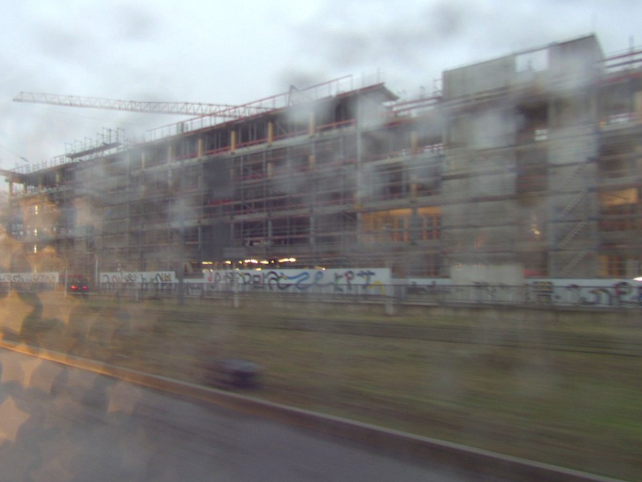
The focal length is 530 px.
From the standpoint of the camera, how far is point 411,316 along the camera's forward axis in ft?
94.0

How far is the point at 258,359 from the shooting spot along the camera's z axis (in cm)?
1061

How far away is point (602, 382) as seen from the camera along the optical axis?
8.63 meters

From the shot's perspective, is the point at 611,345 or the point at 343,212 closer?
the point at 611,345

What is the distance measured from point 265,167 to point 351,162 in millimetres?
10768

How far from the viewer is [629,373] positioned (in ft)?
34.5

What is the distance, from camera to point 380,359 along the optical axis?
1142 centimetres

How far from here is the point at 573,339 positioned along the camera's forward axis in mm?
18547

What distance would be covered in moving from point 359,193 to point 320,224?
5449mm

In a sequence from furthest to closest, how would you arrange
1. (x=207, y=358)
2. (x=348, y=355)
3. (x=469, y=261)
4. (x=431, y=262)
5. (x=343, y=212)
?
1. (x=431, y=262)
2. (x=343, y=212)
3. (x=469, y=261)
4. (x=348, y=355)
5. (x=207, y=358)

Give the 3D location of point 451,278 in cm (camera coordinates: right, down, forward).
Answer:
(1080, 308, 4684)

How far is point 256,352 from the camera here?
12062mm

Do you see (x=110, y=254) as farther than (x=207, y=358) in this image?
Yes

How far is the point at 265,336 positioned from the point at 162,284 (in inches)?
1836

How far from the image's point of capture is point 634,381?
9418mm

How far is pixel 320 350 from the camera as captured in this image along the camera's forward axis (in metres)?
13.5

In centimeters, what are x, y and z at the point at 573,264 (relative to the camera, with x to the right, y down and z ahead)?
(1828, 177, 4215)

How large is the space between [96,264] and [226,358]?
6493cm

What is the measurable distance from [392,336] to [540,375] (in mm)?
9351

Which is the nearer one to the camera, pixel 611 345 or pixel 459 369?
pixel 459 369

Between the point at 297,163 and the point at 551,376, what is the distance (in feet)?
156

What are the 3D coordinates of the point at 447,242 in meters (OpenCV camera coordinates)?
(10.50, 0.17, 47.11)

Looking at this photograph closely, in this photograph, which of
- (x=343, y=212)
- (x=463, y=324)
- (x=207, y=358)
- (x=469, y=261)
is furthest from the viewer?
(x=343, y=212)
